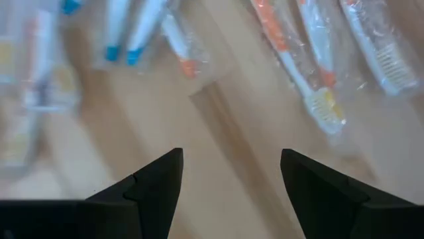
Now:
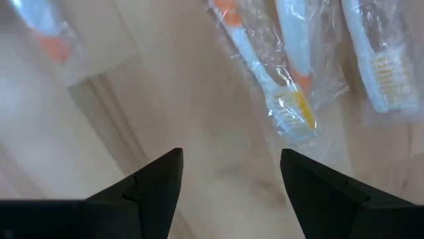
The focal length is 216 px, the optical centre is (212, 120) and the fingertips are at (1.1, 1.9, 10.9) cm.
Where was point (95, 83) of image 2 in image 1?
[209, 89]
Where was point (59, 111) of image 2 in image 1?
[184, 114]
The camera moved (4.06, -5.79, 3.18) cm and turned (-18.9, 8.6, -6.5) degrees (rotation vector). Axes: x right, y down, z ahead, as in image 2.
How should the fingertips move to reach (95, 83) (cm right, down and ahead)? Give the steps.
In image 1: (209, 89)
Lens distortion: small
Without the rotation = (209, 89) rotated by (18.9, -8.6, 6.5) degrees = (182, 7)
Disparity in x = 182 − 95 = 87 px
Pixels from centre = 182 − 212 = -30 px
Depth = (focal length × move right − pixels from centre × move ahead) / disparity = (216 × 4.06 − (-30) × 3.18) / 87 = (876.96 − (-95.4)) / 87 = 972.36 / 87 = 11.2 cm
Right of the camera = (x − centre x) × depth / focal length = (95 − 212) × 11.2 / 216 = -6.1 cm
Down from the camera = (y − centre y) × depth / focal length = (83 − 120) × 11.2 / 216 = -1.9 cm
From the fingertips = (right, down, depth) − fingertips = (-6.1, -1.9, 11.2) − (1.1, 1.9, 10.9) = (-7.2, -3.8, 0.3) cm
If I closed now, would that point be between the fingertips? no
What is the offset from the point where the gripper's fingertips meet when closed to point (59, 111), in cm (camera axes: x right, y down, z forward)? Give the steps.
In image 1: (184, 114)
Lens distortion: small
Without the rotation = (184, 114) rotated by (18.9, -8.6, 6.5) degrees = (152, 32)
Disparity in x = 152 − 59 = 93 px
Pixels from centre = 152 − 212 = -60 px
Depth = (focal length × move right − pixels from centre × move ahead) / disparity = (216 × 4.06 − (-60) × 3.18) / 93 = (876.96 − (-190.8)) / 93 = 1067.76 / 93 = 11.5 cm
Right of the camera = (x − centre x) × depth / focal length = (59 − 212) × 11.5 / 216 = -8.1 cm
Down from the camera = (y − centre y) × depth / focal length = (111 − 120) × 11.5 / 216 = -0.5 cm
From the fingertips = (right, down, depth) − fingertips = (-8.1, -0.5, 11.5) − (1.1, 1.9, 10.9) = (-9.2, -2.4, 0.6) cm
If I closed now, would that point be between the fingertips? no
